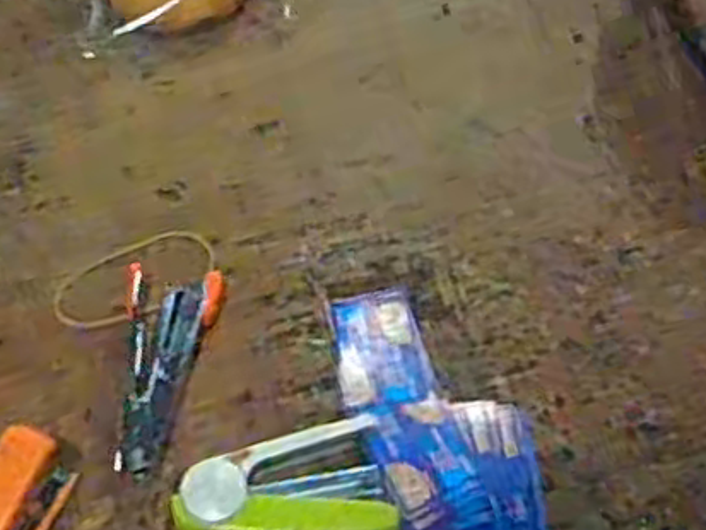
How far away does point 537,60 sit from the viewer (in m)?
0.569

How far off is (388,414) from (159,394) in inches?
3.91

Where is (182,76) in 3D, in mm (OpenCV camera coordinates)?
(-91, -101, 557)

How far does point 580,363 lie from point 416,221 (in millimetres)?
104

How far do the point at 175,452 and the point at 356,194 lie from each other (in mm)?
157

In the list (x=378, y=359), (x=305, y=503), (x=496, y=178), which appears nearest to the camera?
(x=305, y=503)

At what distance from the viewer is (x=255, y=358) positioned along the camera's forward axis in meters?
0.476

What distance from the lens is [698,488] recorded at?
0.452 metres

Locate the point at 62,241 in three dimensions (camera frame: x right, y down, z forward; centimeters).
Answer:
(-14.1, -1.1, 50.8)

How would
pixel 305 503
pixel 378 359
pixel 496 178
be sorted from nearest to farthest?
pixel 305 503 < pixel 378 359 < pixel 496 178

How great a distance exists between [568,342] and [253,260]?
15.1 cm

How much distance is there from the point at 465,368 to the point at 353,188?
11.1cm

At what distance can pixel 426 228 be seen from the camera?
515 mm

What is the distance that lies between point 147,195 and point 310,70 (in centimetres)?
11.6

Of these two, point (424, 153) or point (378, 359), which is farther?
point (424, 153)

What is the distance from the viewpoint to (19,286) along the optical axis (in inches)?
19.51

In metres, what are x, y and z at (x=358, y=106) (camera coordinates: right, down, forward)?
(0.003, -0.084, 0.556)

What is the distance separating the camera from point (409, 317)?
48.8 cm

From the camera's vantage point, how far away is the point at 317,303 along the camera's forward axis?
1.612ft

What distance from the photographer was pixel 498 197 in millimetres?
527

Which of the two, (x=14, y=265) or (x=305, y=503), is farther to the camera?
(x=14, y=265)

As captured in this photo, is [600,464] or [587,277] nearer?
[600,464]

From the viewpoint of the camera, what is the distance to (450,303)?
493 millimetres
